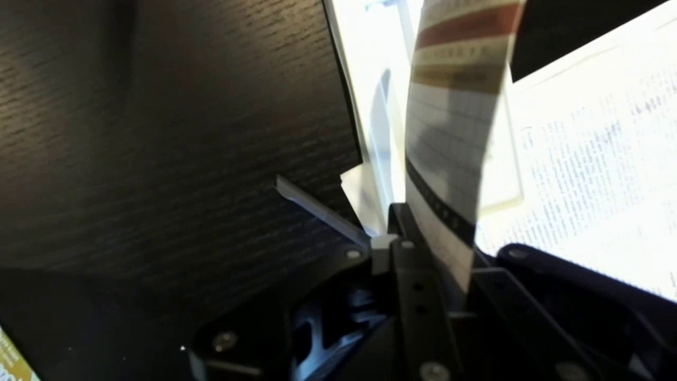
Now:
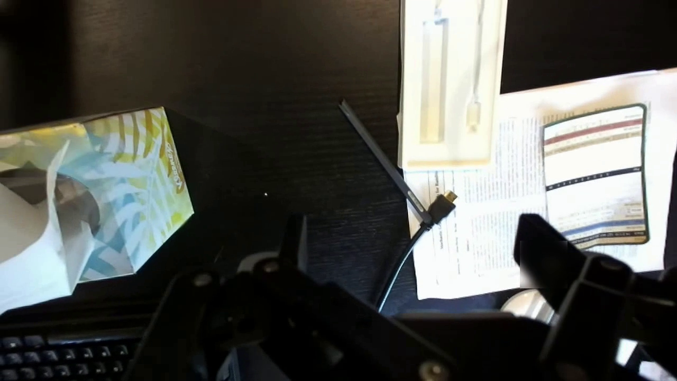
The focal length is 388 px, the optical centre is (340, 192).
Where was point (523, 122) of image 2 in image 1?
[544, 130]
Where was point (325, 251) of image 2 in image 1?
out of view
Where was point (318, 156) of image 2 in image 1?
[252, 263]
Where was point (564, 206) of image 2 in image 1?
[633, 232]
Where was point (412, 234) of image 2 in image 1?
hidden
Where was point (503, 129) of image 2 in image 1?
[523, 146]
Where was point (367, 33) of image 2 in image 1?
[277, 51]
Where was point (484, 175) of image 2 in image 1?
[513, 221]
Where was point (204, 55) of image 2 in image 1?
[4, 153]
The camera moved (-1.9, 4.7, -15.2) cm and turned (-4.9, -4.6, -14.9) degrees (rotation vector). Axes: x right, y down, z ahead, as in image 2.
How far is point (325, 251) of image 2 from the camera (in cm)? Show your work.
Match in image 1: out of view, so can't triangulate
Depth by eye ≈ 43.2 cm
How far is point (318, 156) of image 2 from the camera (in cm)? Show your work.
Match in image 1: (252, 263)
Lens distortion: small
Corrected for the turn = (252, 263) rotated by (4.9, 4.6, 14.9) degrees = (274, 208)
Shift in y = 208 - 156 = 52 px
Pixels from centre = 208 - 192 = 16 px
Depth = (focal length × move down - pixels from centre × move ahead) / shift = (388 × 4.7 - 16 × (-15.2)) / 52 = (1823.6 - (-243.2)) / 52 = 2066.8 / 52 = 39.7 cm
